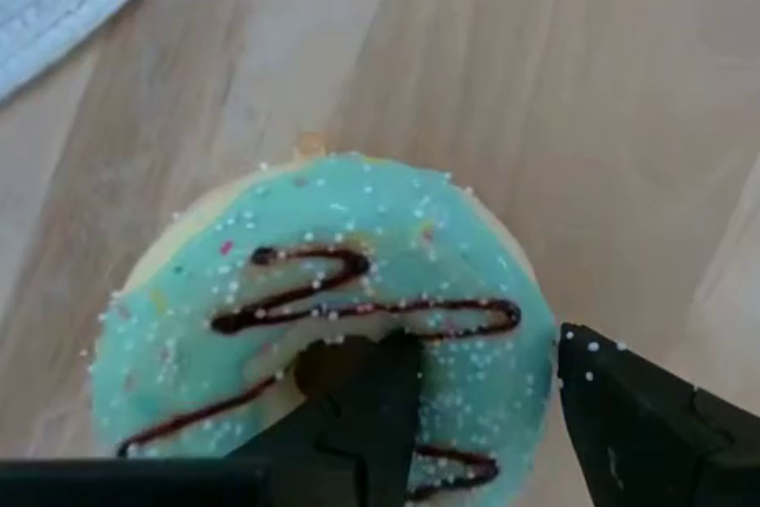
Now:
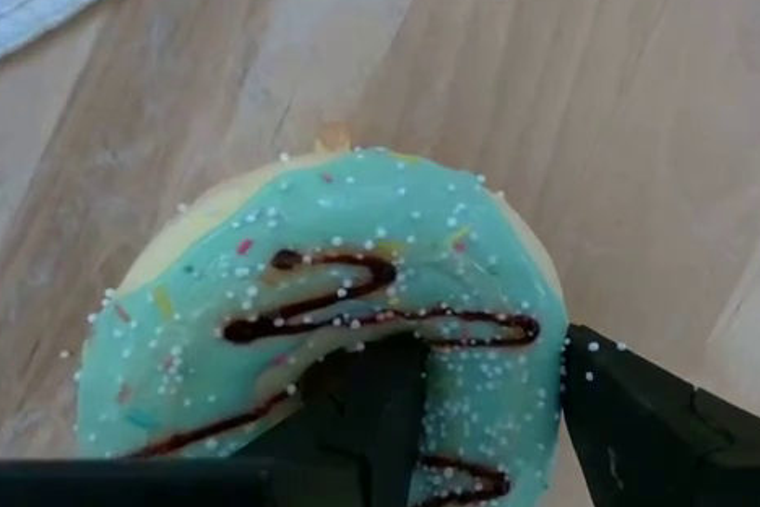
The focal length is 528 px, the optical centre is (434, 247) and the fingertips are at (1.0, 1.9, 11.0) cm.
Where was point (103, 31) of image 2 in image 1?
[97, 63]
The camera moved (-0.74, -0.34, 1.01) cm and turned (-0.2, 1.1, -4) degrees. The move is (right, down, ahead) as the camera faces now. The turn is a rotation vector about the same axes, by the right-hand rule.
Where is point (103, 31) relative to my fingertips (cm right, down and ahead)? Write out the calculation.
Same point in image 1: (97, 63)
Lens distortion: small
Corrected for the turn = (97, 63) rotated by (0.2, -1.1, 4) degrees = (96, 35)
Parallax in x = 96 - 103 = -7 px, too small to triangulate
Estimated depth ≈ 9.0 cm
Right of the camera = (x - centre x) * depth / focal length = (103 - 434) * 9.0 / 528 = -5.6 cm
Down from the camera = (y - centre y) * depth / focal length = (31 - 247) * 9.0 / 528 = -3.7 cm
From the fingertips = (right, down, depth) - fingertips = (-5.6, -3.7, 9.0) - (1.0, 1.9, 11.0) = (-6.6, -5.6, -2.0) cm
Would the fingertips close on that exact spot? no
